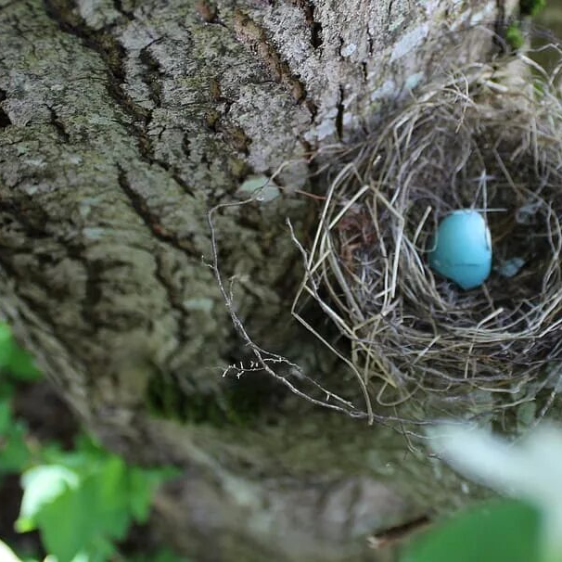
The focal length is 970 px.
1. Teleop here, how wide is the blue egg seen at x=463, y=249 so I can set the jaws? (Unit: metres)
0.021 m
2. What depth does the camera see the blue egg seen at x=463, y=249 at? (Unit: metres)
0.329 m
